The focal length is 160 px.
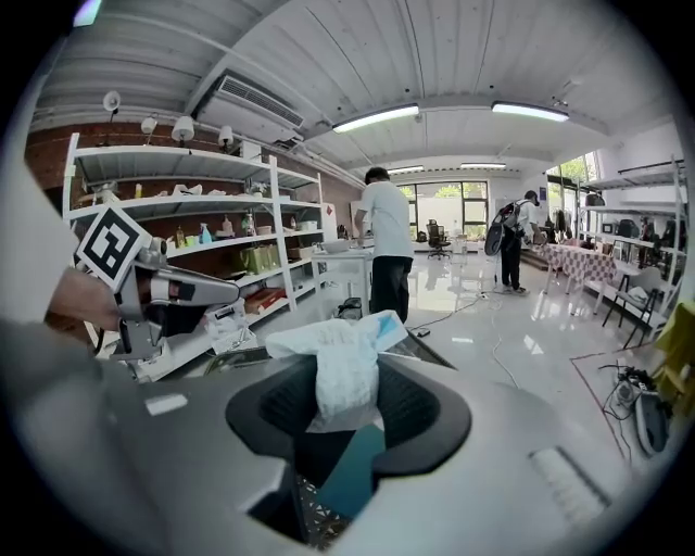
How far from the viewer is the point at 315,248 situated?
266.0 cm

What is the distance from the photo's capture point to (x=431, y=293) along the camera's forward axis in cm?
222.4

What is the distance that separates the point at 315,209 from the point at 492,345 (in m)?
3.025

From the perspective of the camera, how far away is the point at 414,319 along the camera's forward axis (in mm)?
1657

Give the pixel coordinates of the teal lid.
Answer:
[353,472]

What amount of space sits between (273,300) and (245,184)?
5.435 ft

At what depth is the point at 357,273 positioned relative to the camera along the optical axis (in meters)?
1.465

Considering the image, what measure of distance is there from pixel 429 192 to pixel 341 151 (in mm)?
3044

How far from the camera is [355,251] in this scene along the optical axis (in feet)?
4.805

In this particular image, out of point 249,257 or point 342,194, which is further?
point 342,194

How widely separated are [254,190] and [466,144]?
4328 mm

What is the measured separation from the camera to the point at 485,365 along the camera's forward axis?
35.61 inches

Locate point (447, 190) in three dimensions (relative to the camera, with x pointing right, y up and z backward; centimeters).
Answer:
(305.9, 259.8, -437.2)

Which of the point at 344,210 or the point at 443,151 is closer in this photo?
the point at 443,151

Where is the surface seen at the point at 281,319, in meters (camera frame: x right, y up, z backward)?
(-0.849, -0.577, -1.901)

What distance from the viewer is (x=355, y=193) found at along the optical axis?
5.466m

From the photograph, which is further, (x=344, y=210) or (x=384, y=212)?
(x=344, y=210)

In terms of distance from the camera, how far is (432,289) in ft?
7.795
